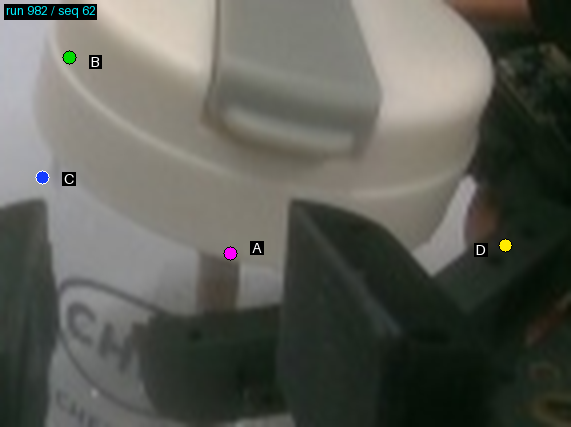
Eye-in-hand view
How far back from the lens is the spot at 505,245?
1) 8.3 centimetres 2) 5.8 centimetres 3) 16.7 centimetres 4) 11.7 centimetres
3
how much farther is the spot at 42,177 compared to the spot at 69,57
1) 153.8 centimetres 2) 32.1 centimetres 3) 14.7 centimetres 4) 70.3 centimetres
3
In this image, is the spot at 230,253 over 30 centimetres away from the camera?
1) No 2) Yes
1
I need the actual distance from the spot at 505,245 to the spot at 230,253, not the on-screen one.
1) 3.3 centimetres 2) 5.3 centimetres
2
